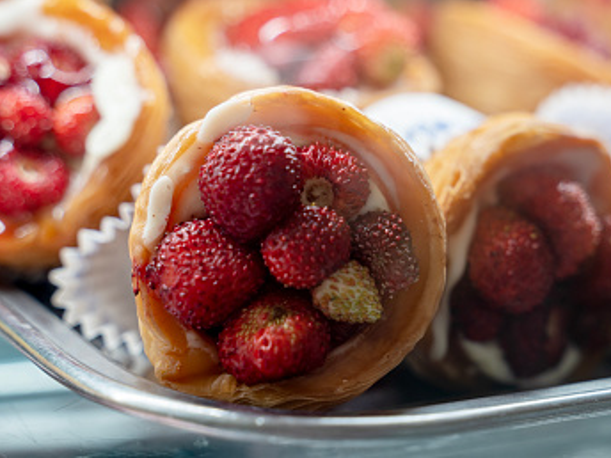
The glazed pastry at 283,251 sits twenty-three centimetres from the camera.
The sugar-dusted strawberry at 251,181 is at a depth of twenty-three centimetres.
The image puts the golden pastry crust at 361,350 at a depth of twenty-five centimetres.
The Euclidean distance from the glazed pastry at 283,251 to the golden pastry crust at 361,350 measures three centimetres.
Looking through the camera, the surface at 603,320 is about twenty-nine centimetres away.
